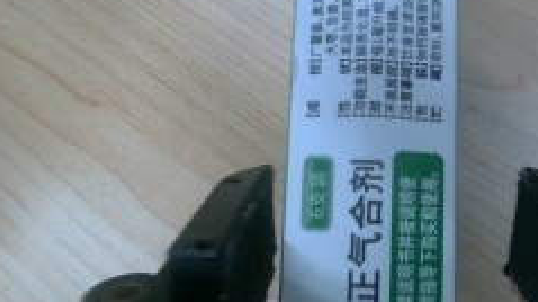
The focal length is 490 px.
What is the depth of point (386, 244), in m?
0.09
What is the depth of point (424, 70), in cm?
9.6
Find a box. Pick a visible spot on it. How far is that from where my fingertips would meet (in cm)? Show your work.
Where the fingertips would meet: at (384, 219), depth ≈ 11.2 cm
Box: at (368, 276), depth ≈ 9.3 cm
Forward = object depth - fingertip depth = 9.3 - 11.2 = -1.9 cm
Right of the fingertips ≈ -0.5 cm
Down from the fingertips ≈ 0.9 cm
Total distance = √(forward² + right² + down²) = √((-1.9)² + (-0.5)² + 0.9²) = 2.2 cm
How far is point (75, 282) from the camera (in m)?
0.17
